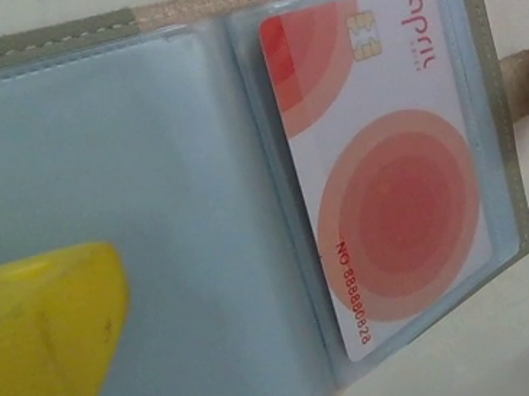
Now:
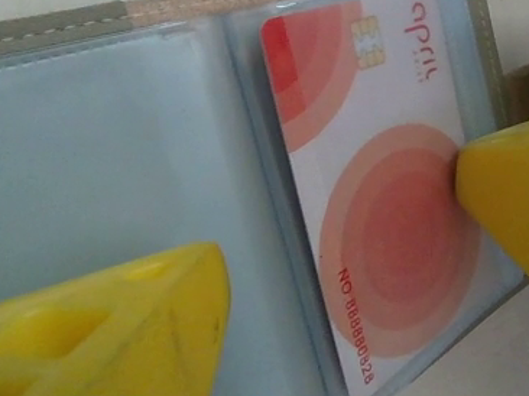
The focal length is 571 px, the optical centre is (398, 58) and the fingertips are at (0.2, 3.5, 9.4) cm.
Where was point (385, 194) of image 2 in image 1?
[382, 174]
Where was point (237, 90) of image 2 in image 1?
[239, 84]
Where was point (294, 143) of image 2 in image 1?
[293, 130]
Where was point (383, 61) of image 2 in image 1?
[380, 52]
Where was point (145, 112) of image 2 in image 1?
[152, 107]
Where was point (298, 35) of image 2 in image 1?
[295, 32]
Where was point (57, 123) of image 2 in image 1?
[75, 120]
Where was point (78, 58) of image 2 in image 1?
[91, 62]
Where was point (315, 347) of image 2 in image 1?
[316, 310]
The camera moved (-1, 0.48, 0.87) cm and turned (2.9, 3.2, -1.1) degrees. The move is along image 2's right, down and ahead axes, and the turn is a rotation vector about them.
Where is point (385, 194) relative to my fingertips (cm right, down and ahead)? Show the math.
Same point in image 1: (382, 174)
Lens distortion: small
With the camera's turn undone = (382, 174) rotated by (-2.9, -3.2, 1.1) degrees = (347, 204)
Shift in x = 347 - 385 = -38 px
Pixels from centre = 347 - 398 = -51 px
Depth = (focal length · move right - pixels from centre · move ahead) / shift = (571 · (-1) - (-51) · 0.87) / (-38) = (-571 - (-44.37)) / (-38) = -526.63 / (-38) = 13.9 cm
Right of the camera = (x - centre x) · depth / focal length = (385 - 398) · 13.9 / 571 = -0.3 cm
Down from the camera = (y - centre y) · depth / focal length = (194 - 58) · 13.9 / 571 = 3.3 cm
Offset = (right, down, depth) - fingertips = (-0.3, 3.3, 13.9) - (0.2, 3.5, 9.4) = (-0.5, -0.2, 4.5) cm
Is that point where the fingertips would close? no
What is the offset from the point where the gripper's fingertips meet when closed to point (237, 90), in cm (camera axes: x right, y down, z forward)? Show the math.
Same point in image 1: (239, 84)
Lens distortion: small
With the camera's turn undone = (239, 84) rotated by (-2.9, -3.2, 1.1) degrees = (203, 110)
Shift in x = 203 - 237 = -34 px
Pixels from centre = 203 - 398 = -195 px
Depth = (focal length · move right - pixels from centre · move ahead) / shift = (571 · (-1) - (-195) · 0.87) / (-34) = (-571 - (-169.65)) / (-34) = -401.35 / (-34) = 11.8 cm
Right of the camera = (x - centre x) · depth / focal length = (237 - 398) · 11.8 / 571 = -3.3 cm
Down from the camera = (y - centre y) · depth / focal length = (90 - 58) · 11.8 / 571 = 0.7 cm
Offset = (right, down, depth) - fingertips = (-3.3, 0.7, 11.8) - (0.2, 3.5, 9.4) = (-3.5, -2.8, 2.4) cm
Is that point where the fingertips would close? no
